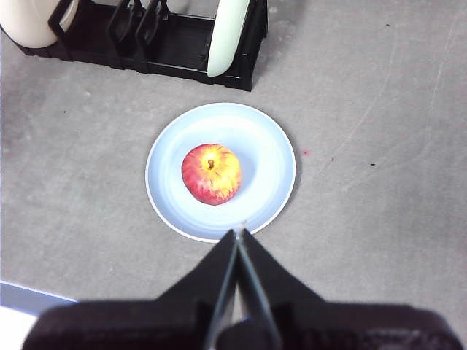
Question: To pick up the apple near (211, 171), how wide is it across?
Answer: approx. 0.07 metres

